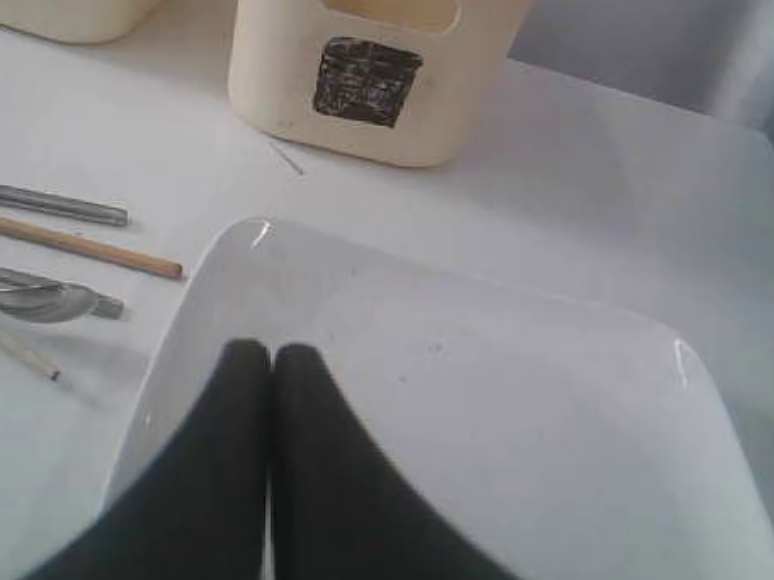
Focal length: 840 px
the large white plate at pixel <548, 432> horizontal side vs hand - Right.
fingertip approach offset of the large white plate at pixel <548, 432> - 198 mm.
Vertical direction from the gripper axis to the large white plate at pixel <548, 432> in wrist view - Down.
